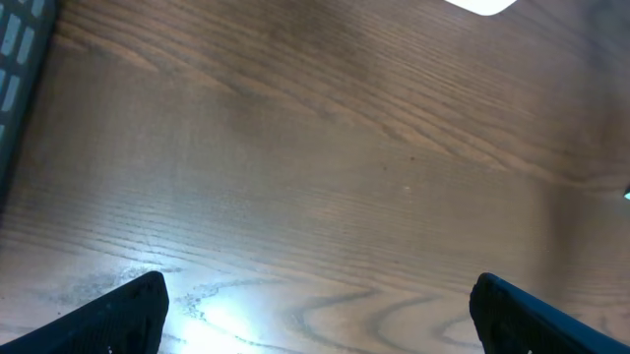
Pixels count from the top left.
Operator: For my depth test, please say which of the spot at x=424, y=217 and the spot at x=612, y=260 is the farther object.
A. the spot at x=612, y=260
B. the spot at x=424, y=217
Robot: A
Operator: For this image, determine the depth of the spot at x=404, y=200.
A. 15.2 inches
B. 26.6 inches
C. 46.3 inches
Robot: A
Operator: how far the spot at x=74, y=290 from the spot at x=501, y=97
A. 13.3 inches
B. 5.3 inches
C. 8.4 inches
D. 20.9 inches
Robot: D
